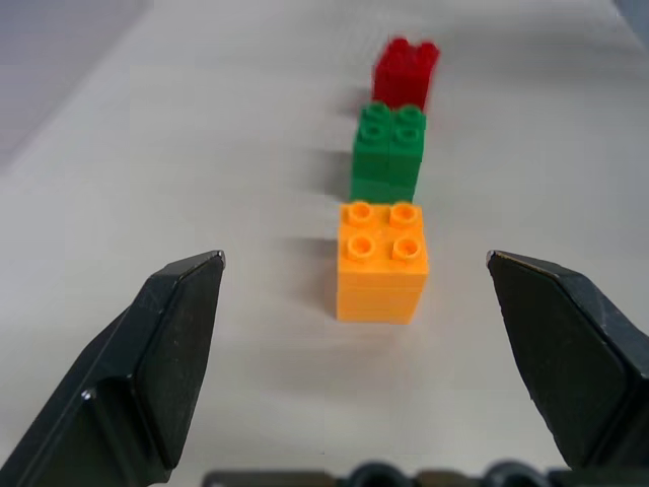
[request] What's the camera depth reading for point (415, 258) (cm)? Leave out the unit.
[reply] 13.5
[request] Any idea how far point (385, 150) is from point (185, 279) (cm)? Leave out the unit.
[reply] 11.7
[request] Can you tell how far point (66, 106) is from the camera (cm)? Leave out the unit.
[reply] 24.7
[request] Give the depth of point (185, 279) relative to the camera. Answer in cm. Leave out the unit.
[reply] 7.9
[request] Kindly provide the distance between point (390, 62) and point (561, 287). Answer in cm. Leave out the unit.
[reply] 16.8
